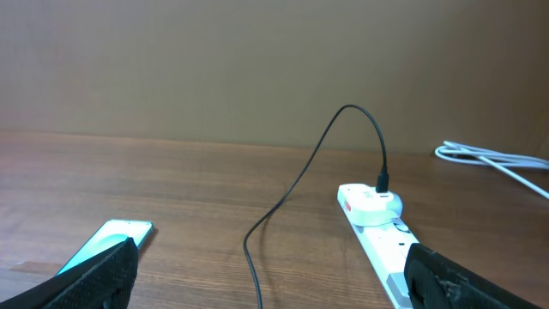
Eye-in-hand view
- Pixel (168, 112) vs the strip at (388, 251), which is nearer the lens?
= strip at (388, 251)
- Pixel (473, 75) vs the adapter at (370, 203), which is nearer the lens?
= adapter at (370, 203)
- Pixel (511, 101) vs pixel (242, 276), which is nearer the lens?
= pixel (242, 276)
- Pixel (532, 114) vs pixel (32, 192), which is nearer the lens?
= pixel (32, 192)
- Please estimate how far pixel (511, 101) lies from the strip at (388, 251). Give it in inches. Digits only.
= 19.6
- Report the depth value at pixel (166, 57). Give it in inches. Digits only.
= 23.2
